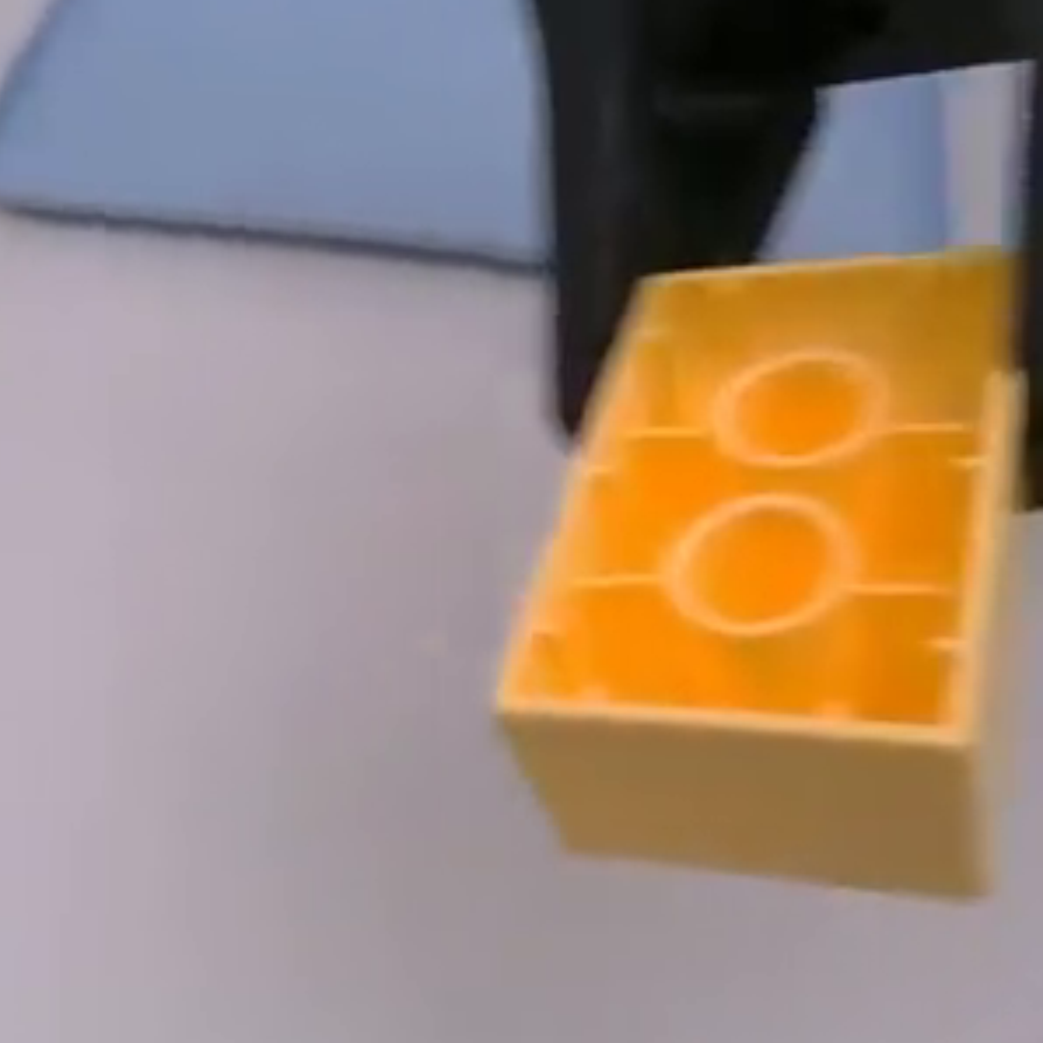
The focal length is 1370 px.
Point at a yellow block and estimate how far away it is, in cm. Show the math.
Pixel: (754, 649)
Edge pixels: (551, 543), (1004, 576)
Apparent span = √((1004 - 551)² + (576 - 543)²) = 454 px
Physical span ≈ 3.2 cm
Distance = focal length × physical span / apparent span = 1370 × 3.2 / 454 = 9.7 cm
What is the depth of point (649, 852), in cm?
10.1
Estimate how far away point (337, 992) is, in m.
0.348
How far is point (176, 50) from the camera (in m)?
0.586
